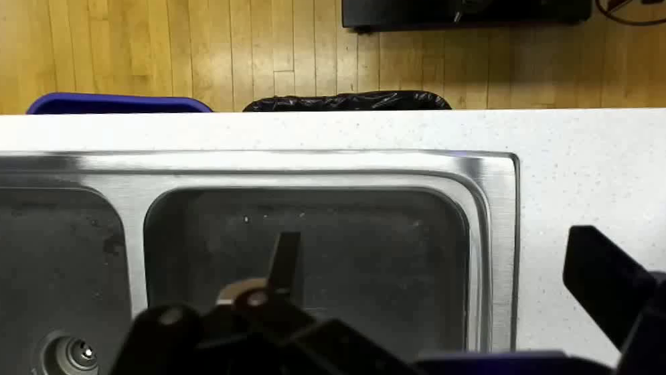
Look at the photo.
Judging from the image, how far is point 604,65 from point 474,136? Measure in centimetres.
About 105.1cm, straight-line.
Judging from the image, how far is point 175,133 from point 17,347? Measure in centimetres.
About 47.3cm, straight-line.
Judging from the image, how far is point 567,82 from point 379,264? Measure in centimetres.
About 94.8cm, straight-line.
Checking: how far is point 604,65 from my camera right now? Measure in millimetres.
The camera is 1284mm from point 604,65.
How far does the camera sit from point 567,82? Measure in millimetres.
1299mm or so.
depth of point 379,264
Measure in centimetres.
The depth is 63.6cm.
